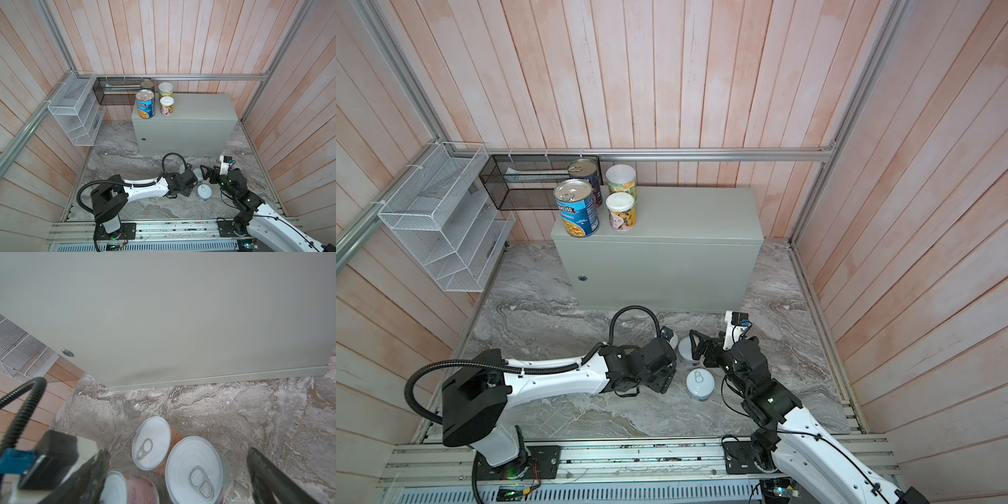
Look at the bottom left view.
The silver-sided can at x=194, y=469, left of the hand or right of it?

Right.

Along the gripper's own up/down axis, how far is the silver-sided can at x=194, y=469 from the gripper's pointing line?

Down: 8.5cm.

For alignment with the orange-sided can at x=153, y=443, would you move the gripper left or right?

Left.

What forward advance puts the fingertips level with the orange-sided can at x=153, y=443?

Approx. 9.0cm.

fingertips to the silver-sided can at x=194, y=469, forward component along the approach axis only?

Approx. 4.2cm.

